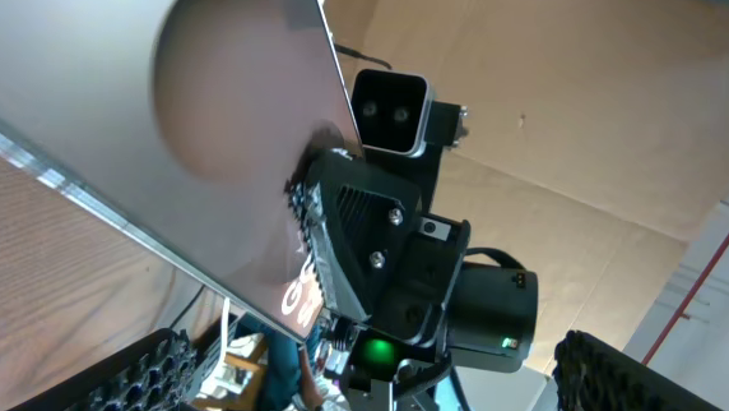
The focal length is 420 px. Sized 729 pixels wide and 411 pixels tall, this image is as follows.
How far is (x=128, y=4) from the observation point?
0.068m

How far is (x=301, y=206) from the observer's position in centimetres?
14.0

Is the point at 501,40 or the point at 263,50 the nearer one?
the point at 263,50

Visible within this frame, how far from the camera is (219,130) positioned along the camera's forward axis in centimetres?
9.6

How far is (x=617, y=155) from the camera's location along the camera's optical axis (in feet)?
2.606

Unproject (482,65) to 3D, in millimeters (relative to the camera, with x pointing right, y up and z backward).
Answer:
(236, 278, -818)

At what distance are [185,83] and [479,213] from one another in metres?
0.861

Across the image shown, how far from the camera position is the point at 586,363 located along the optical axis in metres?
0.086

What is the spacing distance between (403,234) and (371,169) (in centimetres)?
3.7

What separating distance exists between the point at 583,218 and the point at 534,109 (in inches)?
9.80

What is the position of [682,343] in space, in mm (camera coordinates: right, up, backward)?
(2190, -952, -2751)

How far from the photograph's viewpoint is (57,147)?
0.064 meters

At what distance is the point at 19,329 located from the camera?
0.284 metres

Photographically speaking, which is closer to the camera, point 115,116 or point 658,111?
point 115,116

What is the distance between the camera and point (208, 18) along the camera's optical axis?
0.085 meters

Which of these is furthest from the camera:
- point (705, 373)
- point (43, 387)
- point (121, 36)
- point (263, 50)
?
point (705, 373)

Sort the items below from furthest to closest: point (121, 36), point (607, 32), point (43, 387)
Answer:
point (607, 32)
point (43, 387)
point (121, 36)

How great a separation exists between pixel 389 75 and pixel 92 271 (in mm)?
282

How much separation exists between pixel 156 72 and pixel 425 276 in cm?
13.3

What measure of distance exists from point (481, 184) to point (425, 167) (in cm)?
69.8

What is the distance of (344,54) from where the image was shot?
0.782 metres

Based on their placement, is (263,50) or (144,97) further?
(263,50)

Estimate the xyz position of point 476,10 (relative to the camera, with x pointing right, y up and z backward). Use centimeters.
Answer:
(21.8, 37.8, -79.6)
